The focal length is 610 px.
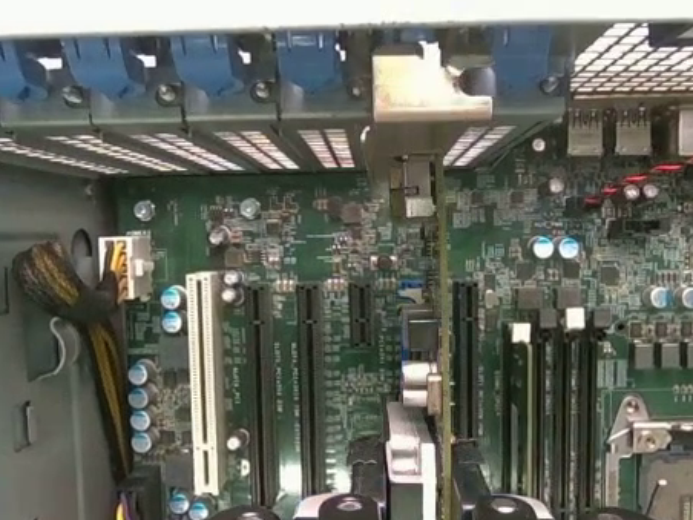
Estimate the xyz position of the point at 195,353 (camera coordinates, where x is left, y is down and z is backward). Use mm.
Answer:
(57, 35, -230)

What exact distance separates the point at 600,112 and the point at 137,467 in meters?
0.225

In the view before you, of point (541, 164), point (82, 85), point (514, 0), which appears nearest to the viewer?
point (514, 0)

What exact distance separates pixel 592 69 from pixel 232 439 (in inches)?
7.08

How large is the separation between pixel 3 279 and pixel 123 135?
0.069 m

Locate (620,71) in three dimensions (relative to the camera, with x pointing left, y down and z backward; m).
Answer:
(-0.080, -0.055, -0.174)

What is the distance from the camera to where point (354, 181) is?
0.780 ft

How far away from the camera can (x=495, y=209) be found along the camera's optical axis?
0.774ft

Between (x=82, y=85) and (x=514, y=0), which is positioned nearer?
(x=514, y=0)

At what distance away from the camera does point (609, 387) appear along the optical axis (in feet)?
0.773

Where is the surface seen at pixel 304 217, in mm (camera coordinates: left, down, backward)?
(16, -17, -239)

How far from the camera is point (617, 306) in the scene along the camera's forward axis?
23.5 cm

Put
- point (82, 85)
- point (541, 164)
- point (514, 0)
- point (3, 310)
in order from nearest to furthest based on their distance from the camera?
1. point (514, 0)
2. point (82, 85)
3. point (3, 310)
4. point (541, 164)

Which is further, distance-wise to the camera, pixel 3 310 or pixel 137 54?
pixel 3 310

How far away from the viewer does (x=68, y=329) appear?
0.201 metres

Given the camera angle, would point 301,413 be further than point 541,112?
Yes

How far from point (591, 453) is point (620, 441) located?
0.013 meters

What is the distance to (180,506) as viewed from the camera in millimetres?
240

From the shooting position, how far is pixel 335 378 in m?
0.241

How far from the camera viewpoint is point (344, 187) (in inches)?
9.38

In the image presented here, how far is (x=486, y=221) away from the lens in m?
0.236

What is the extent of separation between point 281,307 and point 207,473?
0.070 metres

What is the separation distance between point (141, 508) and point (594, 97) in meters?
0.219
